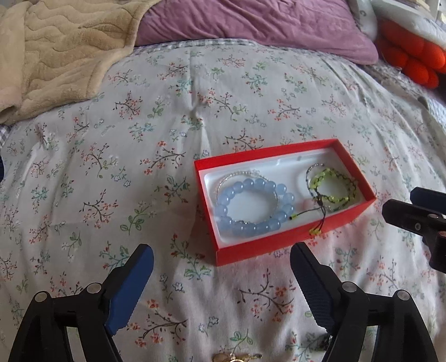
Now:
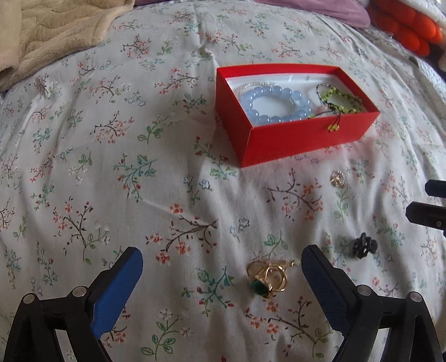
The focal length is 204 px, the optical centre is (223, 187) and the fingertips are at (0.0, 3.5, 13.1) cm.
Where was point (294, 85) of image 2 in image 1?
[282, 170]
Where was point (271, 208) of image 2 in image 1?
[240, 309]
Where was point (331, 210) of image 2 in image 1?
[301, 311]
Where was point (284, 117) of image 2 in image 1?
[261, 223]
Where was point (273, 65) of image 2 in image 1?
[259, 150]
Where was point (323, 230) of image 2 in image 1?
[289, 330]
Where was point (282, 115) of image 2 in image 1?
[260, 216]
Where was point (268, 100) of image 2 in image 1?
[248, 196]
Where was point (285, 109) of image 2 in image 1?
[266, 206]
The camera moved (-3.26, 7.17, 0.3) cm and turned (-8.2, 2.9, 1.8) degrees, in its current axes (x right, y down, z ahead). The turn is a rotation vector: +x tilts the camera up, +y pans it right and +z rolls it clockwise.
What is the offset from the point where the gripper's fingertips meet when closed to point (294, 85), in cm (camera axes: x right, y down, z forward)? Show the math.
Match in image 1: (282, 170)
Lens distortion: too large to triangulate
Depth ~ 21.2 cm
Right of the camera ~ 8.5 cm
Down from the camera ~ -12.1 cm
From the fingertips = (right, down, depth) - fingertips = (8.5, -12.1, 21.2) - (0.0, 3.5, 13.1) = (8.5, -15.6, 8.1) cm
If I closed now, would that point be between the fingertips? no
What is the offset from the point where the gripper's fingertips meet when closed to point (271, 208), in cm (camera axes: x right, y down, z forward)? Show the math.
Match in image 1: (240, 309)
Lens distortion: too large to triangulate
Depth ~ 18.1 cm
Right of the camera = (x - centre x) * depth / focal length = (271 - 223) * 18.1 / 204 = 4.3 cm
Down from the camera = (y - centre y) * depth / focal length = (208 - 187) * 18.1 / 204 = 1.9 cm
From the fingertips = (right, down, depth) - fingertips = (4.3, 1.9, 18.1) - (0.0, 3.5, 13.1) = (4.3, -1.6, 5.0) cm
If I closed now, would that point be between the fingertips? no
